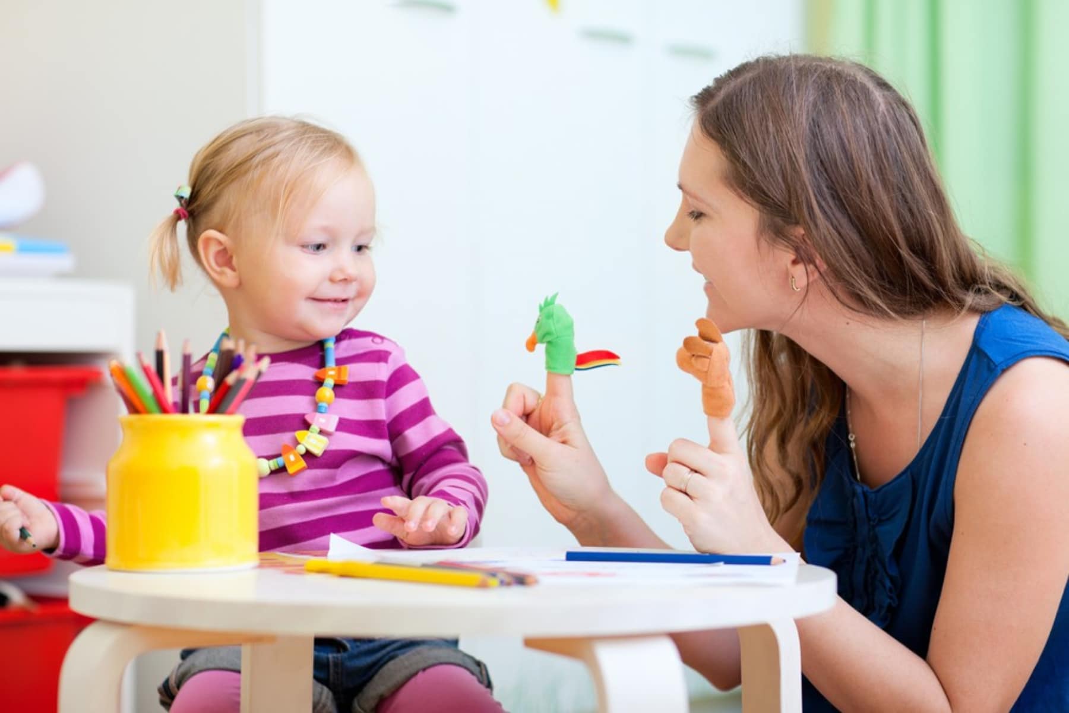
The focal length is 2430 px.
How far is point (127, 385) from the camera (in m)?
1.714
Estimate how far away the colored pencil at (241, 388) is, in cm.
172.4
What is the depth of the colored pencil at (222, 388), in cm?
173.1
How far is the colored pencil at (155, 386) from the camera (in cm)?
171.7
